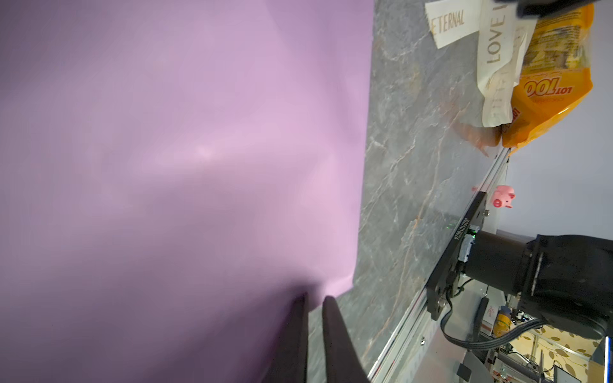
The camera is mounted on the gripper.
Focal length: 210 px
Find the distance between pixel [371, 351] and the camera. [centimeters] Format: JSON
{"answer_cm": 17.1}
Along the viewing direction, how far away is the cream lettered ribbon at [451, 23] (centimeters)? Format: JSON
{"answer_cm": 15.2}
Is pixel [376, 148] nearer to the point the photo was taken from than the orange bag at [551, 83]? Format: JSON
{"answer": true}
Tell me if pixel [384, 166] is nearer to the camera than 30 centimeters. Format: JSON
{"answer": true}
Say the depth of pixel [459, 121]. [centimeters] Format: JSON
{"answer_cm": 20.7}
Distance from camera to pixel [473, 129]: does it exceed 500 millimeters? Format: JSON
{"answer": false}
